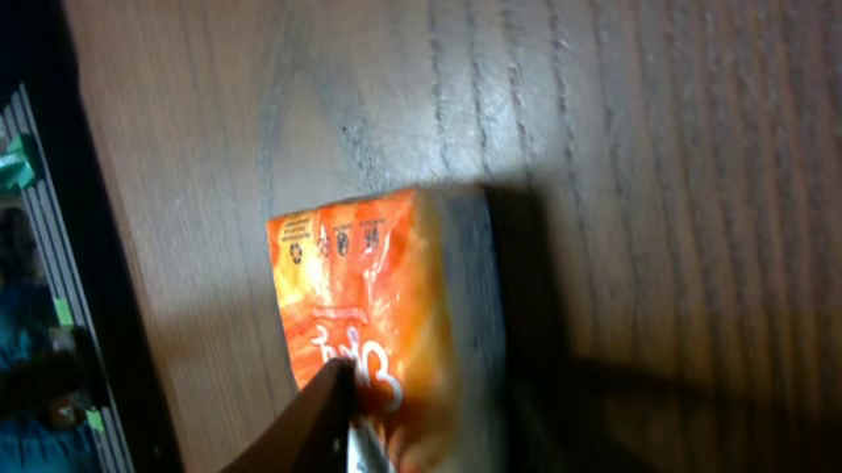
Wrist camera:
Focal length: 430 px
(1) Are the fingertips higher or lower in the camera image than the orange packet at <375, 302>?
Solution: lower
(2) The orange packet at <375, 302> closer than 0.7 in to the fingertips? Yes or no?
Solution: no
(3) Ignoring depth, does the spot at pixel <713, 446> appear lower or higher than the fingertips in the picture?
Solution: lower
